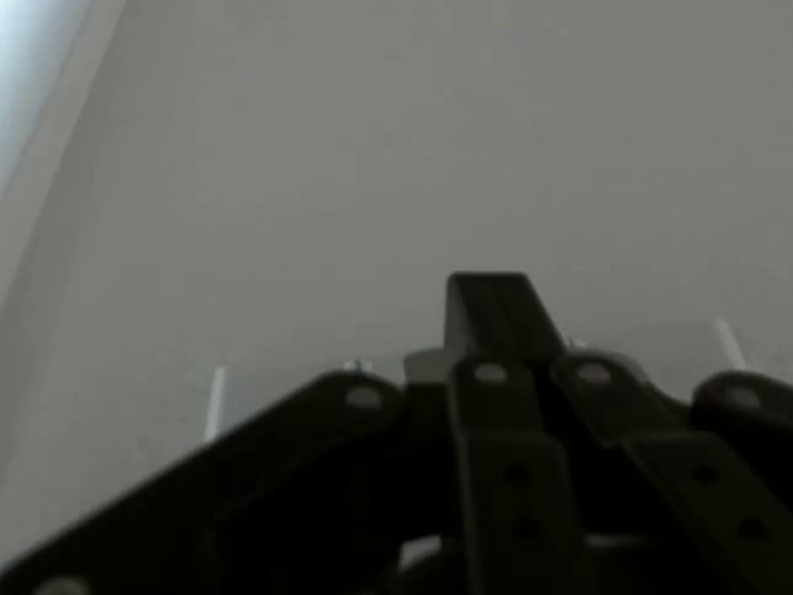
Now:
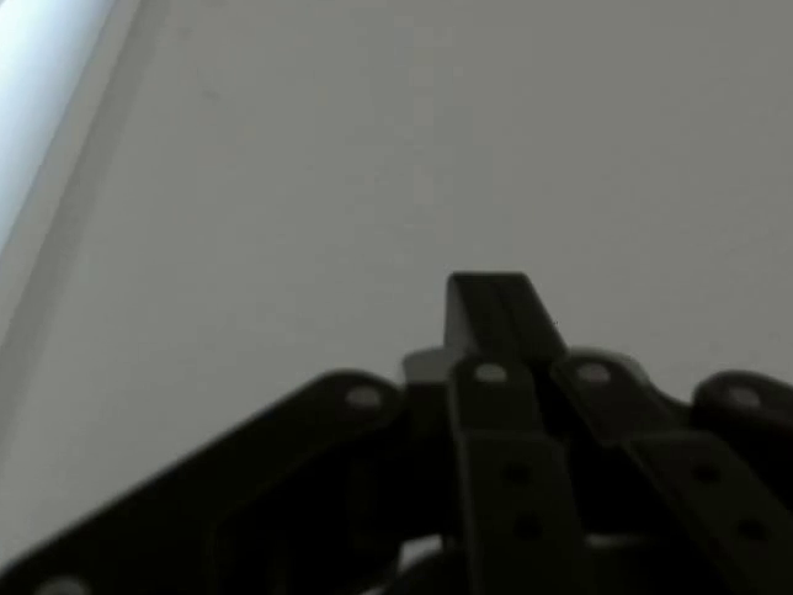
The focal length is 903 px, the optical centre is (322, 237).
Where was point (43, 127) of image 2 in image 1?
[72, 13]
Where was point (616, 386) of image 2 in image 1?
on the gripper
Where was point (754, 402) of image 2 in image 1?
on the gripper
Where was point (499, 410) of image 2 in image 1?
on the gripper
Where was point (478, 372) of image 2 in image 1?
on the gripper
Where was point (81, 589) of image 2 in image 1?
on the gripper
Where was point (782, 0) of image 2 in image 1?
out of view
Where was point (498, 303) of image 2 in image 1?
on the gripper
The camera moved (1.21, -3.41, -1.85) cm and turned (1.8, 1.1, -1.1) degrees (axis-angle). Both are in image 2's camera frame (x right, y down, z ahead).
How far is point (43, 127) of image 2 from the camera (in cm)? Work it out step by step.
In image 1: (72, 13)
Lens distortion: small
With the camera's turn undone = (72, 13) rotated by (-1.8, -1.1, 1.1) degrees = (59, 37)
Parallax in y = 37 - 127 = -90 px
Pixels from centre = 37 - 237 = -200 px
Depth = (focal length × move down - pixels from centre × move ahead) / parallax = (903 × (-3.41) - (-200) × (-1.85)) / (-90) = (-3079.23 - 370) / (-90) = -3449.23 / (-90) = 38.3 cm
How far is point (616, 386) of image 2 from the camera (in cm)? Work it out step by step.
In image 1: it moves with the camera, so can't triangulate
Estimated depth ≈ 12.5 cm
